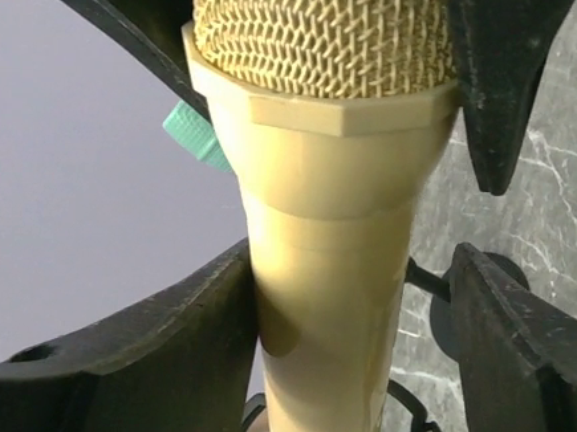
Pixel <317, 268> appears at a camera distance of 11.0 cm.
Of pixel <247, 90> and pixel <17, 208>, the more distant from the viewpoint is pixel <17, 208>.
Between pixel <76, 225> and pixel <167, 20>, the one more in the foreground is pixel <167, 20>.
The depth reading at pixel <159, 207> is 66.8 cm.
